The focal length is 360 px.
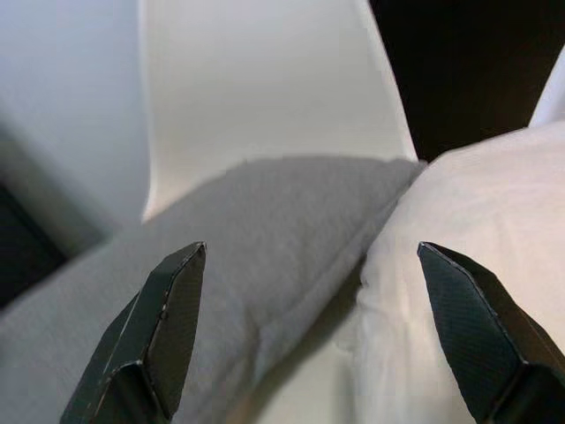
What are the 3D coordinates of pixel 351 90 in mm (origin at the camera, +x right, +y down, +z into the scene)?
(82, -141, 429)

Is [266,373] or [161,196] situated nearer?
[266,373]

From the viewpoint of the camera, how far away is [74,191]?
83.6 centimetres

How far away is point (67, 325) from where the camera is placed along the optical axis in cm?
29.1

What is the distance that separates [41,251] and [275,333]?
32.23 inches

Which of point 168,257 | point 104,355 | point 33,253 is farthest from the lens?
point 33,253

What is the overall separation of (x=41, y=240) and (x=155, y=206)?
493 mm

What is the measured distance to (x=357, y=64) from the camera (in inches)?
16.51

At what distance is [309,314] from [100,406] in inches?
9.26

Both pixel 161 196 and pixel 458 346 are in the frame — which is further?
pixel 161 196

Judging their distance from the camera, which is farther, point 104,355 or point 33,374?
point 33,374

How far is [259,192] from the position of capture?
346mm

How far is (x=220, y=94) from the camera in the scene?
471 millimetres

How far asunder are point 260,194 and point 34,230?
0.777 meters

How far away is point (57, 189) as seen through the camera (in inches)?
32.87

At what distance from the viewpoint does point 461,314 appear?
0.089 meters

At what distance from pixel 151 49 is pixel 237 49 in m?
0.119

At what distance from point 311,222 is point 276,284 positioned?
2.38 inches

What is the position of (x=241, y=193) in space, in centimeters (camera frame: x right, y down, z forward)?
(-4.1, -1.4, 35.5)

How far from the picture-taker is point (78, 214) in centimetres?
85.8

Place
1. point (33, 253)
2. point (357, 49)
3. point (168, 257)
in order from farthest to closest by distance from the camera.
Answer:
point (33, 253) > point (357, 49) > point (168, 257)

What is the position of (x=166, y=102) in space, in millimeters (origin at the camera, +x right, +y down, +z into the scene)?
(-162, -145, 494)

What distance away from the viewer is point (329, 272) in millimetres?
294
